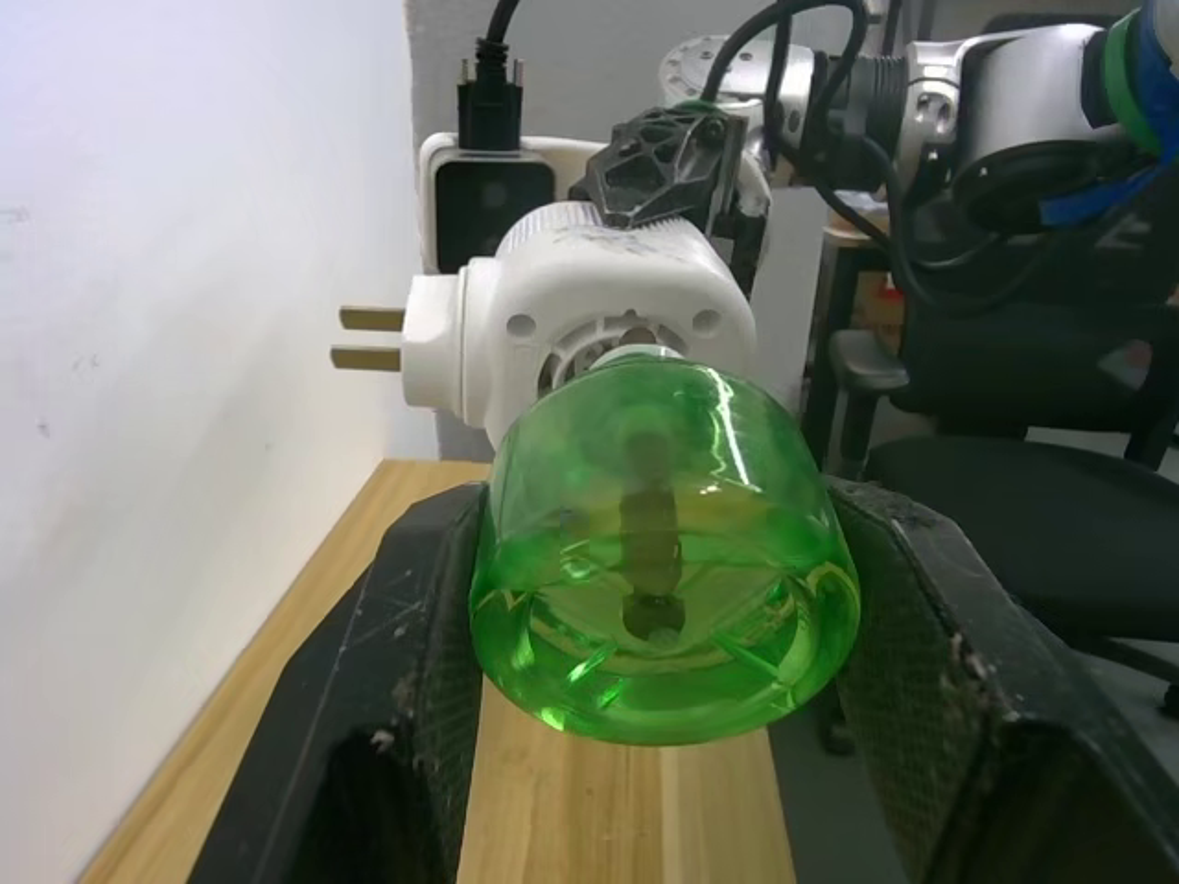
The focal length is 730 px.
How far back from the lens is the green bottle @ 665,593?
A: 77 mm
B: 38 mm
A
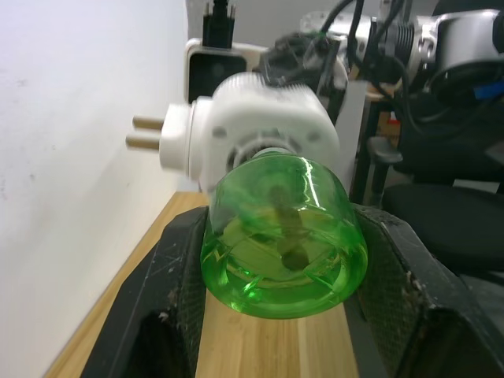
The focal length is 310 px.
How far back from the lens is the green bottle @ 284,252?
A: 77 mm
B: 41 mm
A
